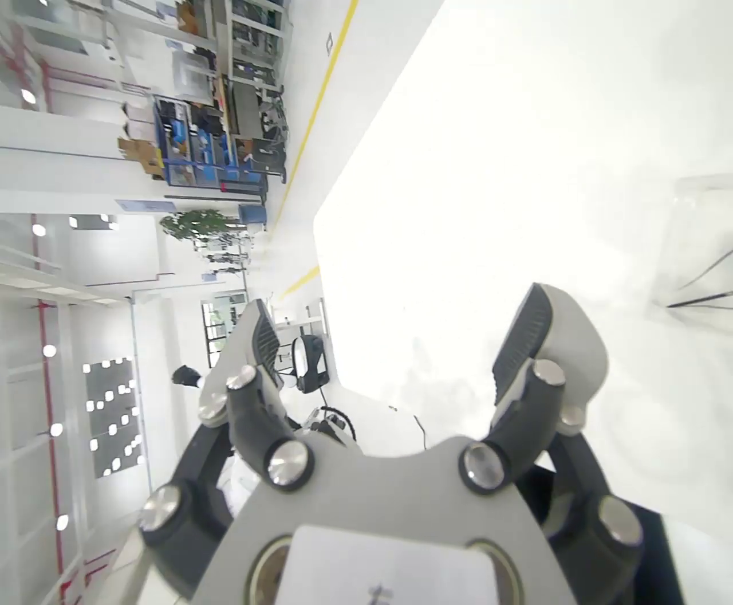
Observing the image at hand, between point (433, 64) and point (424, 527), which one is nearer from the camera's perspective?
point (424, 527)

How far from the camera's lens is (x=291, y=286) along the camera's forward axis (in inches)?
161.65

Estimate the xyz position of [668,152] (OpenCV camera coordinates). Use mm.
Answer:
(206, -96, 187)

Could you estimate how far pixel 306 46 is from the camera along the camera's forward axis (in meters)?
2.47

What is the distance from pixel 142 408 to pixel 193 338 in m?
1.55

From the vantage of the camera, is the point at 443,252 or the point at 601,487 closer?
the point at 601,487

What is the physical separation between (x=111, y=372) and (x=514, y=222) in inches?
304.88

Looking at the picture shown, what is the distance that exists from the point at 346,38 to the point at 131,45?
4.21 meters

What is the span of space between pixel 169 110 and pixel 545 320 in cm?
533.0

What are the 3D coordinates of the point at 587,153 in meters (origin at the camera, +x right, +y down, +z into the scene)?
(0.177, -0.116, 0.228)

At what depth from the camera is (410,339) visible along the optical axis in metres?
0.48

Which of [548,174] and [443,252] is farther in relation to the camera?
[443,252]

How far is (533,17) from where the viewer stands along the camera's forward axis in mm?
254

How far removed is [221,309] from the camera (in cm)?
614.1

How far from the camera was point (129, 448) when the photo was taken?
5.19 m

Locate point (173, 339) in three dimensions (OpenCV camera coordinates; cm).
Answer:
(-472.4, 124.0, 561.6)

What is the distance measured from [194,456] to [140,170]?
217.82 inches

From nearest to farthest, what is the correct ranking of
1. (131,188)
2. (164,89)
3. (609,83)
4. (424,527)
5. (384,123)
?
(424,527) → (609,83) → (384,123) → (131,188) → (164,89)

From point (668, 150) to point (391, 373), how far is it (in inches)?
20.10

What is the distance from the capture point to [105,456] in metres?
4.96

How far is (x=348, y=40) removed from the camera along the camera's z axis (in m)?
1.84

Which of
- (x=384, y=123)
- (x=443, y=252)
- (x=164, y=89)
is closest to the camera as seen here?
(x=443, y=252)

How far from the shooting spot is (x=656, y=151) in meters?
0.19
